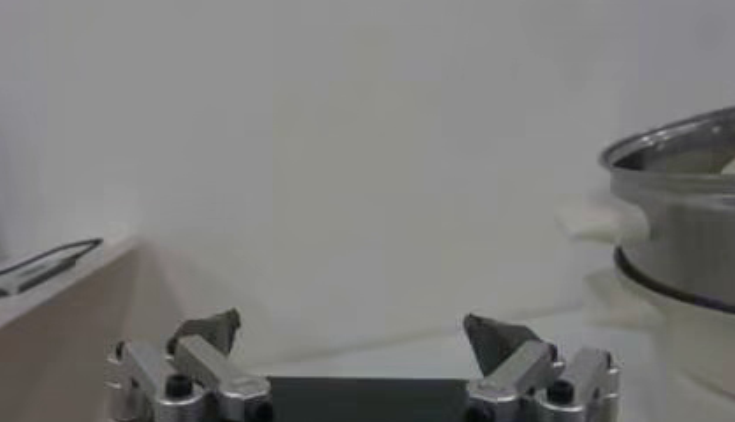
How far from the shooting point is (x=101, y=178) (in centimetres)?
72.4

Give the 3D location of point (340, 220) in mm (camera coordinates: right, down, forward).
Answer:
(-35, 11, 716)

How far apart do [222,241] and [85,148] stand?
21.4cm

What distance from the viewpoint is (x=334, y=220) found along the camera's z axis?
2.350ft

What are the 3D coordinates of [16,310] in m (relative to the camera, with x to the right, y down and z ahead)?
(-0.309, 0.087, 0.492)

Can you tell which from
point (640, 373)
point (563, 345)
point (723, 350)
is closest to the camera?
point (723, 350)

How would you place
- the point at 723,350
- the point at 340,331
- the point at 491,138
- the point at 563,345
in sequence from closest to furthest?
the point at 723,350
the point at 563,345
the point at 491,138
the point at 340,331

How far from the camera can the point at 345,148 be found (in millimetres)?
698

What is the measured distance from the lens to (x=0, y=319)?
475 millimetres

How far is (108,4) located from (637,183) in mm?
625

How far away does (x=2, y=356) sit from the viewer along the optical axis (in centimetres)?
78.3

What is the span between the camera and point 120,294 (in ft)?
2.476

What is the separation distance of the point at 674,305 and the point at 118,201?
0.631 metres

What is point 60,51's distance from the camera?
2.279 ft

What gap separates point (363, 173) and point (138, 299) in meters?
0.344

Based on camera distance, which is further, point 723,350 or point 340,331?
point 340,331

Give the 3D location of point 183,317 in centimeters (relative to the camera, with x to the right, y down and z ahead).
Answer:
(-24.3, 13.9, 75.5)

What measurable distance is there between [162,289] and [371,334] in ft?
0.916

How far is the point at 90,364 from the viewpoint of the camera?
77.8cm

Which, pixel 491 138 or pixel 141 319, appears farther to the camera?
pixel 141 319

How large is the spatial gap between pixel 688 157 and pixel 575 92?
8.69 inches

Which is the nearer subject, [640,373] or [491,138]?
[640,373]

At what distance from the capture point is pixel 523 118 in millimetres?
679
